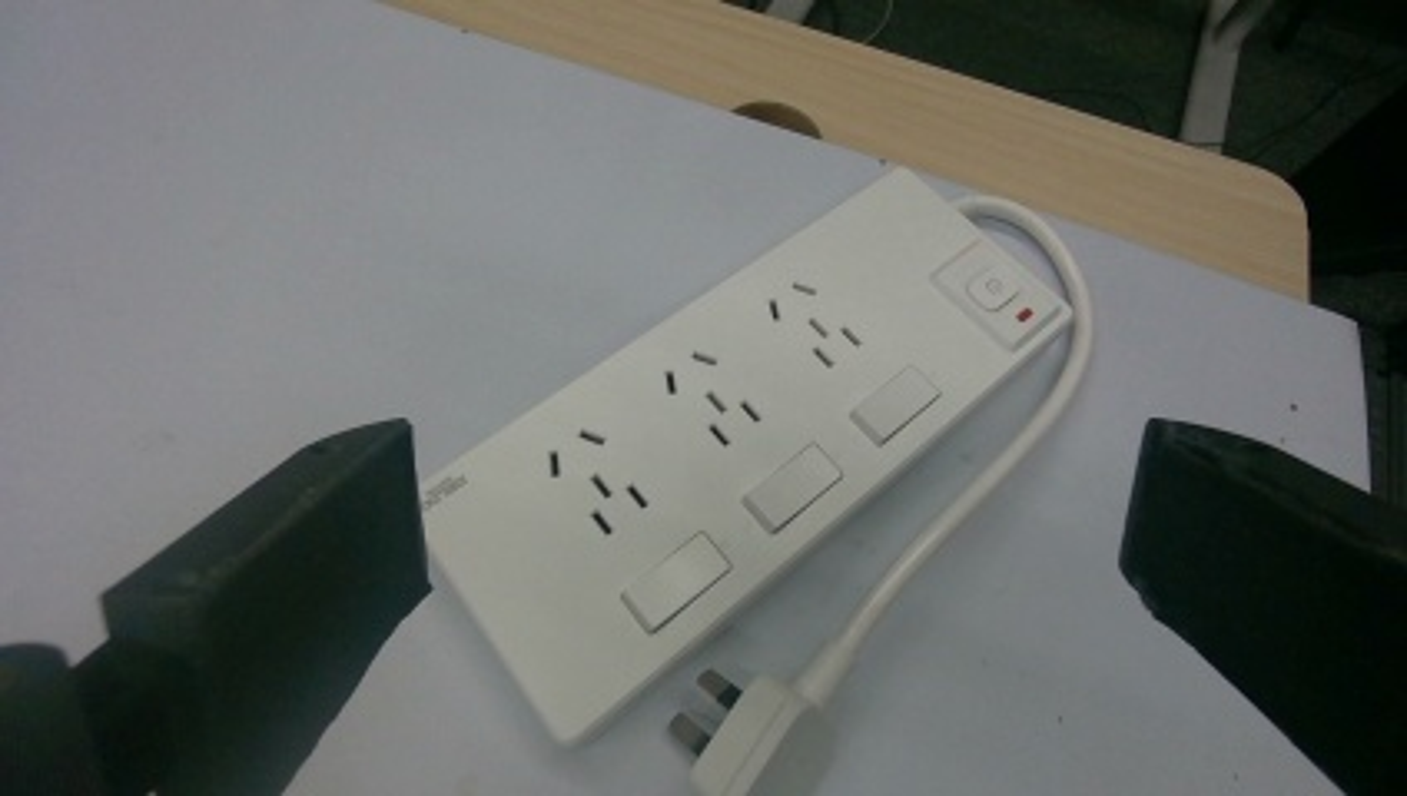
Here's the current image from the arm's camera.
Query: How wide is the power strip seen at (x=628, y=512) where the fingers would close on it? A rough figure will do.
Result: about 8 centimetres
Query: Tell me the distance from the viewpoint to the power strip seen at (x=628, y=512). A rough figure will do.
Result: about 21 centimetres
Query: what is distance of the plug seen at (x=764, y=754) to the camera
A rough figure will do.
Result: about 17 centimetres
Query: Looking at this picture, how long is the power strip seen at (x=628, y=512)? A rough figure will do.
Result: about 21 centimetres
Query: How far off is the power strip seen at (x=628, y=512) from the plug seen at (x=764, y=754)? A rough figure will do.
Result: about 7 centimetres
